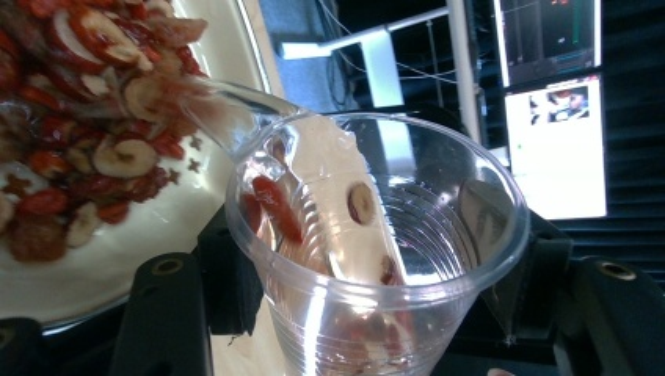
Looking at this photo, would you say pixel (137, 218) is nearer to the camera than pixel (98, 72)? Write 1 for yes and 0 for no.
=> 0
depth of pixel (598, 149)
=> approx. 1.543m
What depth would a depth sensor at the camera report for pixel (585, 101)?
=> approx. 1.483m
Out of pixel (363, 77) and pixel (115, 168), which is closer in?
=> pixel (115, 168)
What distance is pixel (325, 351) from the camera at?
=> approx. 0.075m
